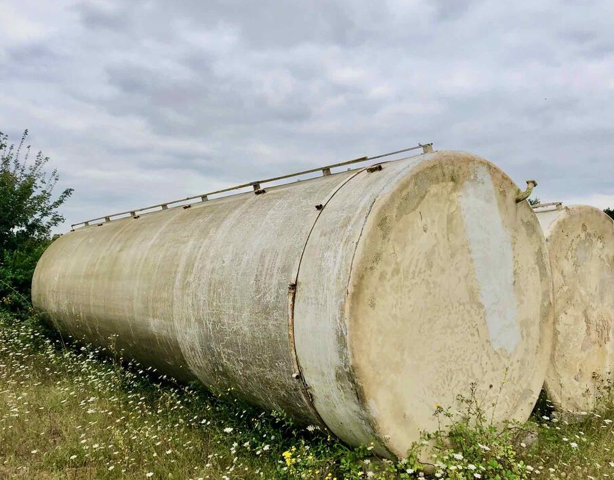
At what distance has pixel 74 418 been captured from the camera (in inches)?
233

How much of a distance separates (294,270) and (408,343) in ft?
3.24

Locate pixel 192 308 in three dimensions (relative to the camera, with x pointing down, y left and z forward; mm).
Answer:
(653, 1100, 5249)

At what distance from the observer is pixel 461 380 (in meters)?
4.24

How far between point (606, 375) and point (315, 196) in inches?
166

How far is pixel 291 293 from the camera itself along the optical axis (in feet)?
13.2

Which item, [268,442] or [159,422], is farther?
[159,422]

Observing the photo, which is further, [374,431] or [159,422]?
[159,422]

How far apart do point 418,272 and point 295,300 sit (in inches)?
36.1

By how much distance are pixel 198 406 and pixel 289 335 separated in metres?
2.05

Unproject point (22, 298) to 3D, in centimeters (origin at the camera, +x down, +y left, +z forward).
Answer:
(121, 586, 1137)

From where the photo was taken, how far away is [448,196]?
4.19 meters

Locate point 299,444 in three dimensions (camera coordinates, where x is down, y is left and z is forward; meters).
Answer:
(1.65, 0.06, 4.43)

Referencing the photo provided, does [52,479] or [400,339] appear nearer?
[400,339]

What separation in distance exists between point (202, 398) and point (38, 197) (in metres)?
10.7

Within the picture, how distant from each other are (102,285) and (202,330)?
282cm

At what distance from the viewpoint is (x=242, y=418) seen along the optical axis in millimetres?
4974

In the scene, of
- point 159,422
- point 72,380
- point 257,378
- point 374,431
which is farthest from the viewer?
point 72,380

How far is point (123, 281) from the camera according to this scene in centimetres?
673

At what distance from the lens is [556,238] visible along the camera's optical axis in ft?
18.6

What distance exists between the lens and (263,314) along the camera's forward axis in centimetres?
430

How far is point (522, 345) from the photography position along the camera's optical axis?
4.81 m

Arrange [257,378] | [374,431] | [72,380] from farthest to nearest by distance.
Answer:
[72,380]
[257,378]
[374,431]
